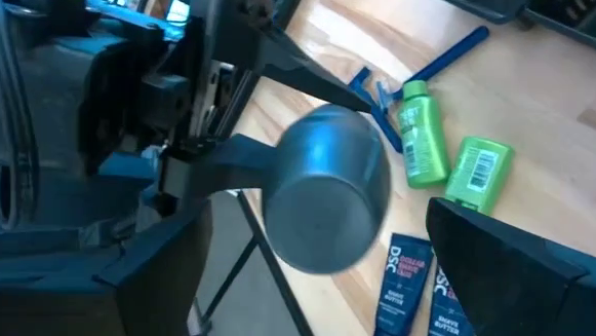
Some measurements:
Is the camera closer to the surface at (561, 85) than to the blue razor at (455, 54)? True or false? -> True
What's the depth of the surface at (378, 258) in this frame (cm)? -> 33.5
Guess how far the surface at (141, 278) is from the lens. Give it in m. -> 0.065
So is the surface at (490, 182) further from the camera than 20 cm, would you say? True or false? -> True
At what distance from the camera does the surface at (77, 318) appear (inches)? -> 1.9
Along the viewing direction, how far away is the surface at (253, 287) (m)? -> 0.483
